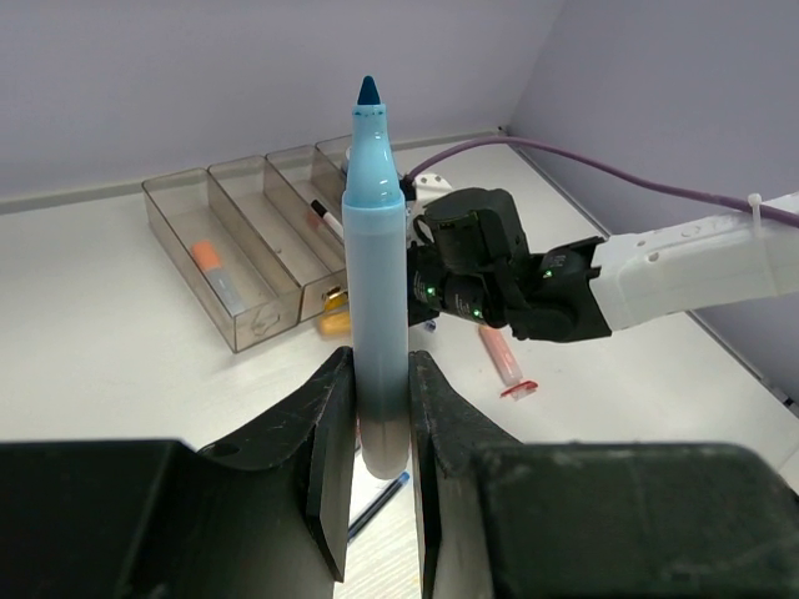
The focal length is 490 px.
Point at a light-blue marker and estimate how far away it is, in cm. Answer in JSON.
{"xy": [372, 196], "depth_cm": 10.5}
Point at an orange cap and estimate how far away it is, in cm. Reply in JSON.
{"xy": [212, 258], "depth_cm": 55.9}
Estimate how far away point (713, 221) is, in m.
0.324
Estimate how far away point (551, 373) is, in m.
0.597
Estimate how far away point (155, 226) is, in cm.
55.8
